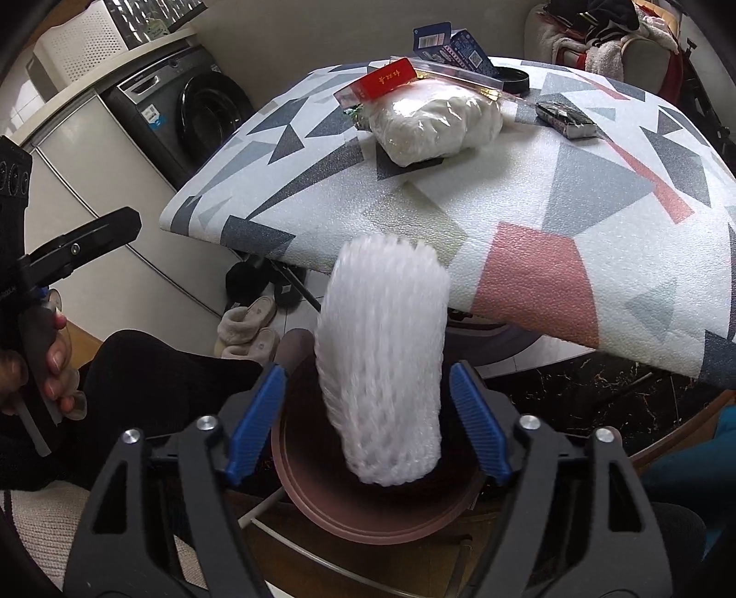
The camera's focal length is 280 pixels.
Q1. As seen in the photo, which lies farther from the camera: point 233,253 or point 155,195?
A1. Point 233,253

Q2. At what distance from the camera does point 427,485 appear?
A2. 336 millimetres

Q3. Point 309,106 further away than point 507,79? Answer yes or no.
A3. Yes

Q4. How much distance lies between point 461,149 and point 507,79, point to point?
A4. 254 millimetres

Q5. In this image, is point 461,149 over 100 millimetres away from the camera? Answer yes or no.
A5. Yes

Q6. How far is point 233,253 away from point 427,485?
A6. 966 millimetres

Q7. Could you estimate how far point 468,519 is from the camera?
A7. 415 millimetres

